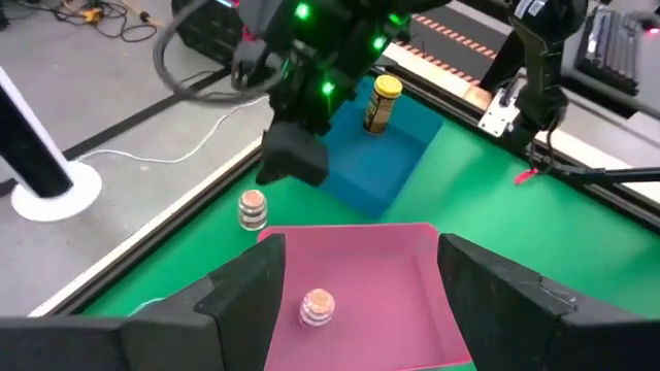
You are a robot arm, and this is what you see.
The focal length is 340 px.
Prompt: Please estimate how far the pink tray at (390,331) lies ahead of the gripper tips along its pointing axis. Answer in centimetres.
Response: 26.3 cm.

Prompt: gripper to the pink tray: go left or go right?
Response: Right.

Prompt: Along the gripper's own up/down axis, how far is the pink tray from the gripper's pointing line? Answer in centimetres.
Response: Down by 28.1 cm.

